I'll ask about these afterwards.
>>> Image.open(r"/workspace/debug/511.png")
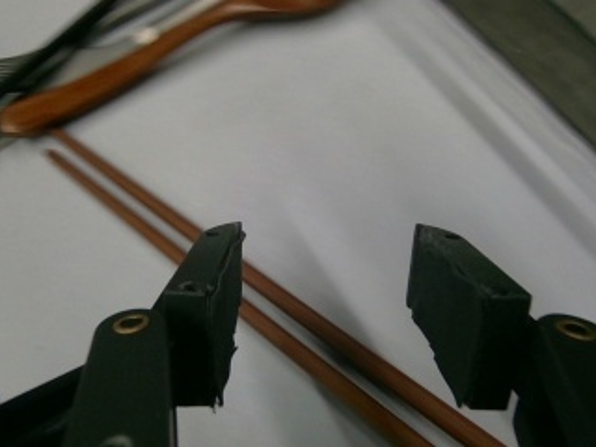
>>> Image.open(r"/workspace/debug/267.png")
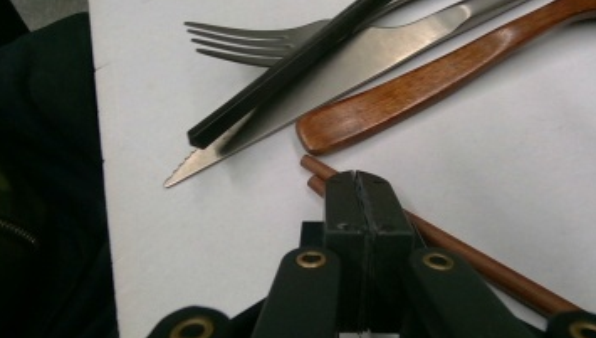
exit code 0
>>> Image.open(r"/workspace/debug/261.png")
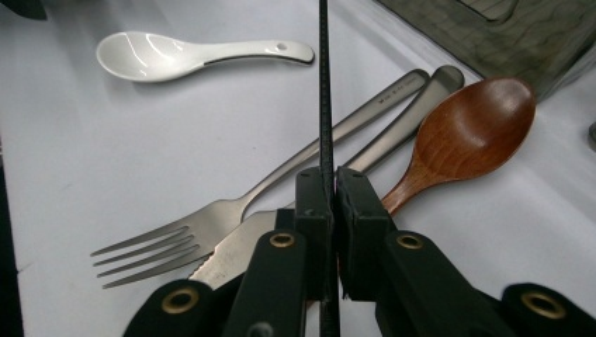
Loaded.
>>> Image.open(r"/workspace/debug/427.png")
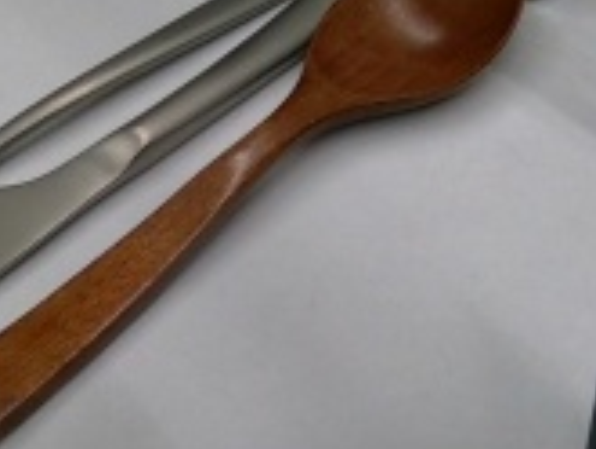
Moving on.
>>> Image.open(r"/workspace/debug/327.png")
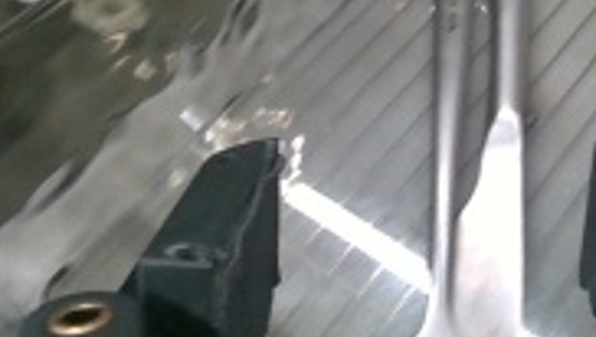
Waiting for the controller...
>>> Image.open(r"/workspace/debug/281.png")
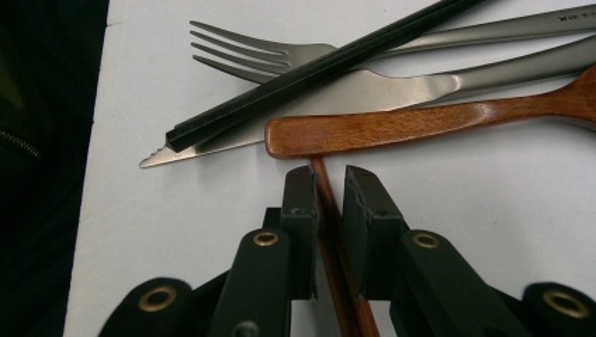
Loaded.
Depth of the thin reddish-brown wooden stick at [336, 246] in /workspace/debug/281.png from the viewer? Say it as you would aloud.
nine centimetres
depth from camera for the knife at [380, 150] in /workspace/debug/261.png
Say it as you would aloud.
fifteen centimetres
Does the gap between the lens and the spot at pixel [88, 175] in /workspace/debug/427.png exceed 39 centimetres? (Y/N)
N
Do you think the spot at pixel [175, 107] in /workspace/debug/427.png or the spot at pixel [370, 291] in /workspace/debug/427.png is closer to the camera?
the spot at pixel [370, 291] in /workspace/debug/427.png
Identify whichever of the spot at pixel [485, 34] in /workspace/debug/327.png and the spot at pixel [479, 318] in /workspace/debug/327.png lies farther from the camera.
the spot at pixel [485, 34] in /workspace/debug/327.png
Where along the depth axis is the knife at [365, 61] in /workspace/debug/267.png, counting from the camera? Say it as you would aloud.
fourteen centimetres
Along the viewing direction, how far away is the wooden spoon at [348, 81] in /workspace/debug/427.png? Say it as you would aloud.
eighteen centimetres
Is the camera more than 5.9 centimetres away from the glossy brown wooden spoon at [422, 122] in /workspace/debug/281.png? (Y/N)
Y
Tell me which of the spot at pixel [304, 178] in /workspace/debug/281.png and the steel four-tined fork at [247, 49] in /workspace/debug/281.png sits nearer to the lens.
the spot at pixel [304, 178] in /workspace/debug/281.png
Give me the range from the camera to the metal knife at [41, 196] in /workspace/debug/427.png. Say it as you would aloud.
sixteen centimetres
